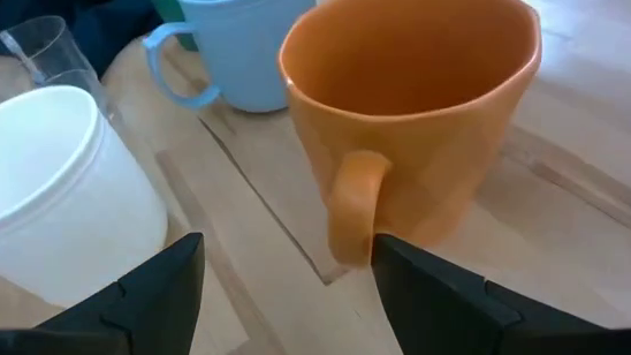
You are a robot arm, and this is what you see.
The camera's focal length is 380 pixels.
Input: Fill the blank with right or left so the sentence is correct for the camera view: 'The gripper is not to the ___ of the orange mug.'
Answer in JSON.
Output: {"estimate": "right"}
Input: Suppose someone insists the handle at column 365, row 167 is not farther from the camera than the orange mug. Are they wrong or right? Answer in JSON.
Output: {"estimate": "right"}
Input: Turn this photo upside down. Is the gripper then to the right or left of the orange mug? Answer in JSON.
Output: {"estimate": "right"}
